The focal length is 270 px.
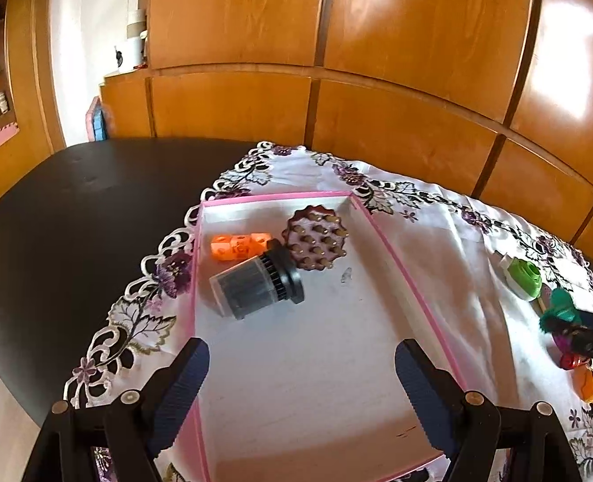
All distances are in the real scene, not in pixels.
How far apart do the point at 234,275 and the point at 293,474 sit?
0.498 feet

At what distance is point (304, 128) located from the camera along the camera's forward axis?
51.1 centimetres

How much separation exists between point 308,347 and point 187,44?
58.6cm

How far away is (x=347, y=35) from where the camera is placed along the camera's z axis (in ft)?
1.224

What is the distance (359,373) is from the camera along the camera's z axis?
0.191m

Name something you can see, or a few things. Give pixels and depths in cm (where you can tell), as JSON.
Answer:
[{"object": "grey-and-black cylinder", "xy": [255, 286], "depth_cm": 20.0}, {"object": "pink-rimmed tray", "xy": [406, 266]}, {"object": "dark table", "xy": [60, 222]}, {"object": "brown studded disc", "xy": [317, 244], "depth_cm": 25.0}]

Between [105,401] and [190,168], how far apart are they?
1.226 feet

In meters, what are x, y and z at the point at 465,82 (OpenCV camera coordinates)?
(0.301, -0.299, 0.366)

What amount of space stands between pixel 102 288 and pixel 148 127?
49.5 centimetres

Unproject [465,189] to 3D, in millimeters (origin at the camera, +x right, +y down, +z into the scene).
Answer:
(364, -119, 503)

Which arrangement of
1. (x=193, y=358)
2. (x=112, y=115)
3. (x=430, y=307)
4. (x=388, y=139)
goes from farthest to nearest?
(x=112, y=115) > (x=388, y=139) > (x=430, y=307) > (x=193, y=358)

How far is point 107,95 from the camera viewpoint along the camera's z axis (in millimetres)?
554

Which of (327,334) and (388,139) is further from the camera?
(388,139)

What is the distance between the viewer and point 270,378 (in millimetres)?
184

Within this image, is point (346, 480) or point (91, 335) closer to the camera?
point (346, 480)

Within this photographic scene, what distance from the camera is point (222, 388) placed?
174 millimetres

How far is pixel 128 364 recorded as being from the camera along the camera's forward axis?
0.582 feet

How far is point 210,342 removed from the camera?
202 millimetres
